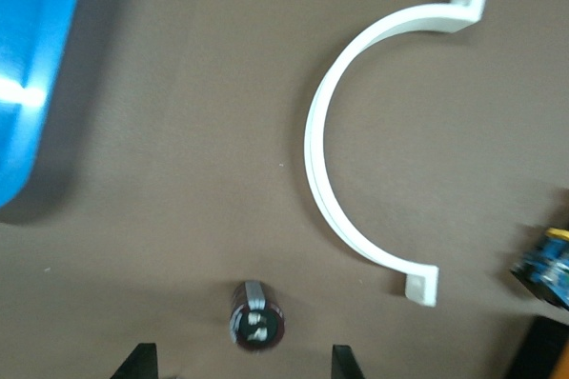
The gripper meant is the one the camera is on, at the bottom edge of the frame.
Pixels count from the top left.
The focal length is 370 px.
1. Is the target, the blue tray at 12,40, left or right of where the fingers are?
It's left for the blue tray at 12,40.
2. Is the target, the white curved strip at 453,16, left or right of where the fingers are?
It's right for the white curved strip at 453,16.
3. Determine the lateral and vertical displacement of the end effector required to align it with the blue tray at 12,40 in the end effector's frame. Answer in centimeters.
To line the gripper up with the blue tray at 12,40 in its own frame, it should move 13.7 centimeters to the left and 16.9 centimeters up.
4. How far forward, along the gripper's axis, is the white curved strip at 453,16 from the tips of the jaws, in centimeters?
It's 6.6 centimeters.
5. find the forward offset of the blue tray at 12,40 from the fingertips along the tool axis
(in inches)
2.5 inches.
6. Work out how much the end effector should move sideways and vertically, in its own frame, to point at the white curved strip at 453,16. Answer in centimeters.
It's 11.9 centimeters to the right and 18.3 centimeters up in the gripper's frame.
